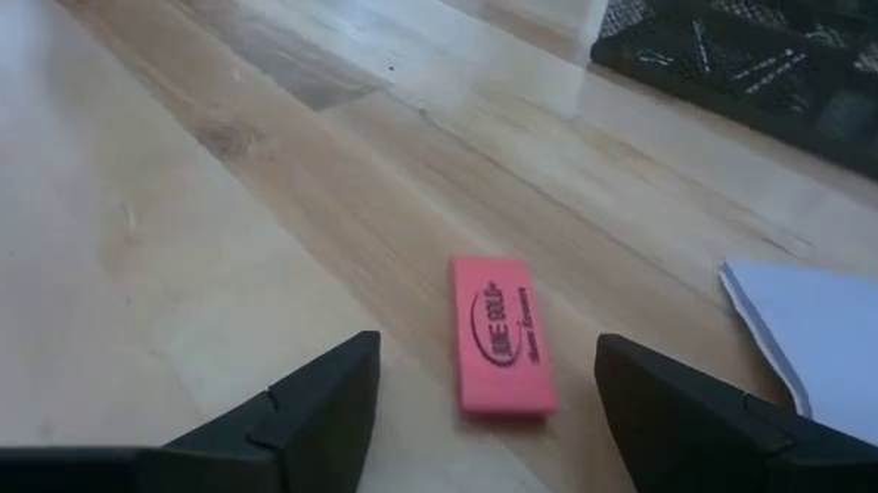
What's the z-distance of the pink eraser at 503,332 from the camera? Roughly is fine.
10 centimetres.
